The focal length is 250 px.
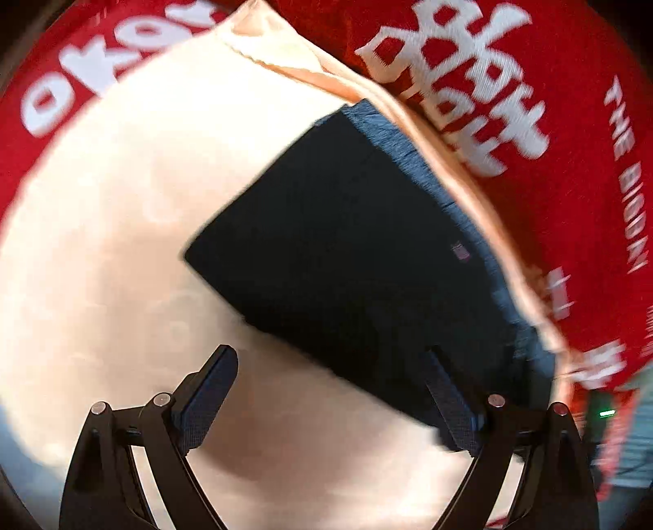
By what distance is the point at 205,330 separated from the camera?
17.5cm

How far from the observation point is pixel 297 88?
224 mm

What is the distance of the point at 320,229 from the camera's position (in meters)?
0.208

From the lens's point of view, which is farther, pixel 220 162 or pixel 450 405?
pixel 220 162

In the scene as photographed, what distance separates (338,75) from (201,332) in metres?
0.304

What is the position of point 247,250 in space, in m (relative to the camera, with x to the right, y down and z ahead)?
(-0.062, -0.019, 0.189)

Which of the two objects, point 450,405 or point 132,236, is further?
point 132,236

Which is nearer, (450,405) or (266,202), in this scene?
(450,405)

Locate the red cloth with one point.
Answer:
(571,122)

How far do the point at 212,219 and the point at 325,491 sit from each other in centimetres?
28.4

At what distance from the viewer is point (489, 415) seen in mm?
67

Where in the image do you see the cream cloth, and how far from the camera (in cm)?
[123, 245], 15.1 cm

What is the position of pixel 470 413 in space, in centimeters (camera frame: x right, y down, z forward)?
(5.2, 5.0, 7.0)

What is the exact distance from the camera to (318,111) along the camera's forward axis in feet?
0.758

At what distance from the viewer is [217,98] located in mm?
190

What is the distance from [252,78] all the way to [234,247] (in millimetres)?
197

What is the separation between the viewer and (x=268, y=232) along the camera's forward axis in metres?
0.195

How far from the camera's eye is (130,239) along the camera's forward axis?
0.507 feet

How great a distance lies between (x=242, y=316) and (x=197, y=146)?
15.6 cm
